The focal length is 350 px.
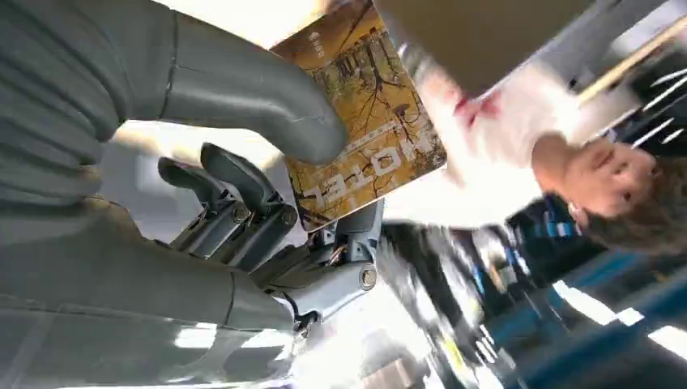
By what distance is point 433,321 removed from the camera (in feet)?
5.565

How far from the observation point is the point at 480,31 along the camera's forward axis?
26.9 cm

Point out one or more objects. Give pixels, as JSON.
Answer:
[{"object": "card", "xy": [364, 114]}]

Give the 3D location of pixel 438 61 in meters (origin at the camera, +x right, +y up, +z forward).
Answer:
(0.076, 0.109, 0.280)

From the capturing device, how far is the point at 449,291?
72.04 inches

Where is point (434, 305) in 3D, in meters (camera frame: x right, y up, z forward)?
(0.453, -0.541, 1.751)

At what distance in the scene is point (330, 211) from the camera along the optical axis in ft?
0.413

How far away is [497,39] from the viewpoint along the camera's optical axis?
260mm

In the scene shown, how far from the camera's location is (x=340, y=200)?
124 mm

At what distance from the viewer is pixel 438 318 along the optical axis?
1.713 metres

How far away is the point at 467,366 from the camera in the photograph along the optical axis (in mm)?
1800
